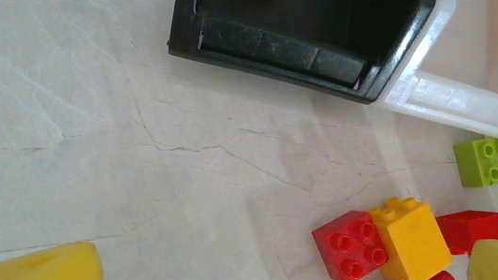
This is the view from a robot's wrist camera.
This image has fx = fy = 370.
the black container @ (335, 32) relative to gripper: Right by 36 mm; up by 18 mm; forward by 180 mm.
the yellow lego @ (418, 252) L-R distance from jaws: Right by 78 mm.
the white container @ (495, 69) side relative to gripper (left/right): Right.
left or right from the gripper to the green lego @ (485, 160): Right.
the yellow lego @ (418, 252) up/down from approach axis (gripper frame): Down by 85 mm.
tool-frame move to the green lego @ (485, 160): Right by 140 mm; down by 61 mm; forward by 145 mm.
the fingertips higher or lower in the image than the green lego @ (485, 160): Lower.
